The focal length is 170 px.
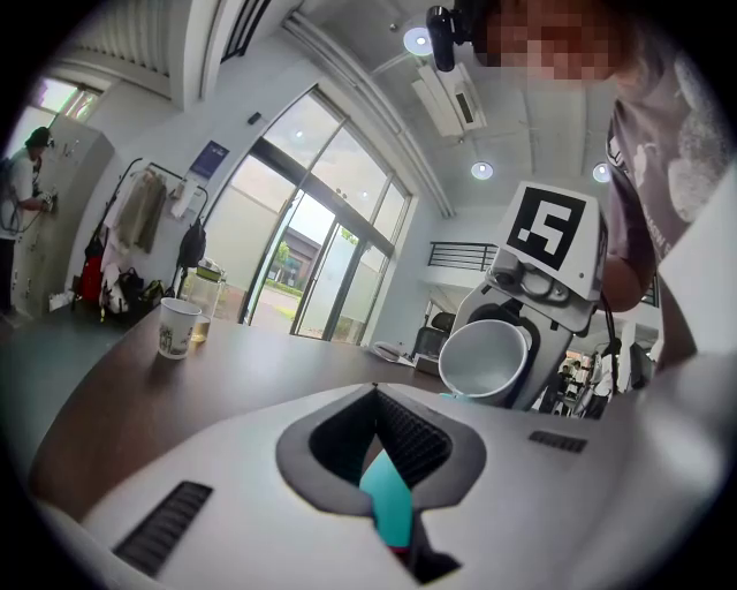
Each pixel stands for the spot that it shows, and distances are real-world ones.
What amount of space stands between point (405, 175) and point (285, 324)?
4.244 metres

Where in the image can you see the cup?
[485,360]

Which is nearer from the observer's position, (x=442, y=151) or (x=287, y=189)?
(x=287, y=189)

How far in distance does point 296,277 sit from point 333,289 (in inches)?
29.26

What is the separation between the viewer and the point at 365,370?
0.564 meters

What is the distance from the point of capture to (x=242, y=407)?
0.185 meters

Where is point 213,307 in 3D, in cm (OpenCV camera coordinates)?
(-34.7, 2.6, 30.6)

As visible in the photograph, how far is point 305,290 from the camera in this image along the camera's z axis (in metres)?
2.824

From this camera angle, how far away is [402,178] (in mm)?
3840

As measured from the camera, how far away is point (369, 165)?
323.1 centimetres

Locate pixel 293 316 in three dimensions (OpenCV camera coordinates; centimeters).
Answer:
(-131.1, 35.2, 277.1)

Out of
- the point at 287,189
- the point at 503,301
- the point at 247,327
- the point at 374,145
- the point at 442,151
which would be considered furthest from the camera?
the point at 442,151

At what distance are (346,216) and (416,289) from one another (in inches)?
107.24

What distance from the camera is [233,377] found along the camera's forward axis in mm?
239

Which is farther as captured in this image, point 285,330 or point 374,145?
point 374,145

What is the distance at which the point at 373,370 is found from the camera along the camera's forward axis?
0.592 meters

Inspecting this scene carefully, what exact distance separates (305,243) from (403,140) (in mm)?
3037

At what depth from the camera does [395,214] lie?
4.122 meters
